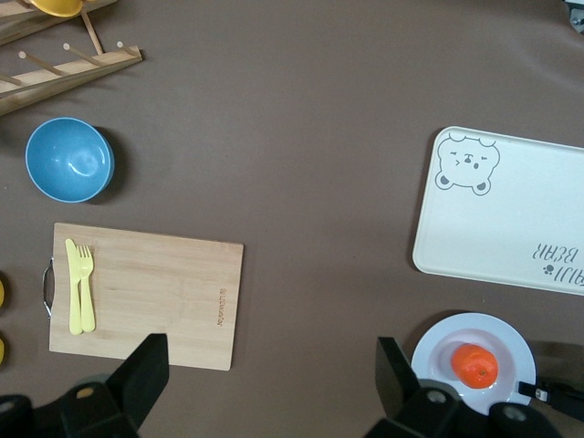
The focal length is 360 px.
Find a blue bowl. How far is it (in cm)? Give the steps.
Pixel: (69, 157)
Opposite edges: (39, 189), (97, 131)
Size in pixels = sqrt((97 - 39)^2 + (189 - 131)^2) = 82 px
Real size: about 13.4 cm
Depth = focal length * real size / size in pixels = 360 * 13.4 / 82 = 58.8 cm
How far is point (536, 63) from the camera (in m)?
0.616
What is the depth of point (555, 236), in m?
0.650
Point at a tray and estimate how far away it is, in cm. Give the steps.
Pixel: (502, 216)
Opposite edges: (497, 282), (517, 138)
Size in pixels = sqrt((517 - 497)^2 + (282 - 138)^2) = 145 px
Real size: about 26.5 cm
Depth = focal length * real size / size in pixels = 360 * 26.5 / 145 = 65.8 cm
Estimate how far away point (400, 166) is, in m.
0.630
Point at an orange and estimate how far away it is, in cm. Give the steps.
Pixel: (475, 365)
Opposite edges: (465, 384), (483, 349)
Size in pixels = sqrt((483 - 465)^2 + (384 - 349)^2) = 39 px
Real size: about 7.3 cm
Depth = focal length * real size / size in pixels = 360 * 7.3 / 39 = 67.4 cm
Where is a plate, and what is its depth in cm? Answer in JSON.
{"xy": [485, 330], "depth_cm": 65.3}
